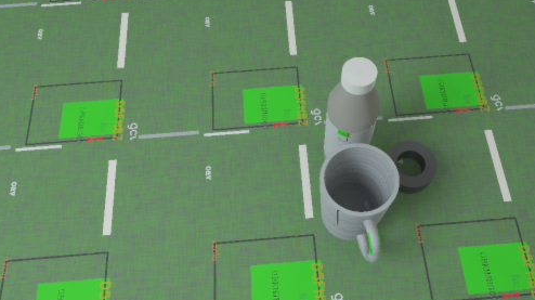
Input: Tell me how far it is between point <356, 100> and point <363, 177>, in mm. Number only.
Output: 105
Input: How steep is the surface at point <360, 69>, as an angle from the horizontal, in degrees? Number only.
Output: 0
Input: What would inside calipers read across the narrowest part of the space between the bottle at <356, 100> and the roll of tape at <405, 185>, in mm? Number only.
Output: 21
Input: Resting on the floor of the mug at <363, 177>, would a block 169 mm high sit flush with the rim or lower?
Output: No
